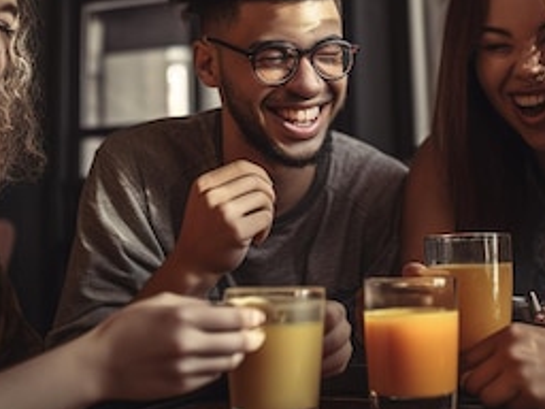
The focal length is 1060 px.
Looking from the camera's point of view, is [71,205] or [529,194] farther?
[71,205]

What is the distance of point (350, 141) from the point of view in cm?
243

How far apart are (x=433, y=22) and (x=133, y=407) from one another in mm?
2156

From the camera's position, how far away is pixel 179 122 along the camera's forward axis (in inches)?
92.9

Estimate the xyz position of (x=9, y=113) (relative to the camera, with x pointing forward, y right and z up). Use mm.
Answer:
(1830, -440, 154)

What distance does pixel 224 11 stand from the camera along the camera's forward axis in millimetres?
2161

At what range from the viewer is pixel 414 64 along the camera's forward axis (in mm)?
3469

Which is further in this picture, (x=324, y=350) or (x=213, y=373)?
(x=324, y=350)

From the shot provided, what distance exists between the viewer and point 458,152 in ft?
6.99

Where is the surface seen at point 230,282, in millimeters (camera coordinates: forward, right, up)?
(2119, -79, -151)

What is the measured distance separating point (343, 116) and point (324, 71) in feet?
4.92

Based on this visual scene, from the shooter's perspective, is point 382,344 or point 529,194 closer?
point 382,344

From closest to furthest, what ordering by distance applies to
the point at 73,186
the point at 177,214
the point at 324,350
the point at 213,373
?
the point at 213,373 → the point at 324,350 → the point at 177,214 → the point at 73,186

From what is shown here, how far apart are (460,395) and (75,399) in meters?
0.51

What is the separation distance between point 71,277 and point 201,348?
98cm

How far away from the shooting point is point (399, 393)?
1.25 meters

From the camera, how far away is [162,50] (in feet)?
12.9

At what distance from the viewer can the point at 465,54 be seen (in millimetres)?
2104

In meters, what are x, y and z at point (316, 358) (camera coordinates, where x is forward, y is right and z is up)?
(1.24, 0.05, -0.18)

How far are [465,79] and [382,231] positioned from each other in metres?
0.36

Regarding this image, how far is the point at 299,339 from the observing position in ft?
3.99

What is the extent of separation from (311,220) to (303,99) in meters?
0.29

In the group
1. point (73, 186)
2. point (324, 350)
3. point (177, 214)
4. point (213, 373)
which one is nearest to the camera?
point (213, 373)
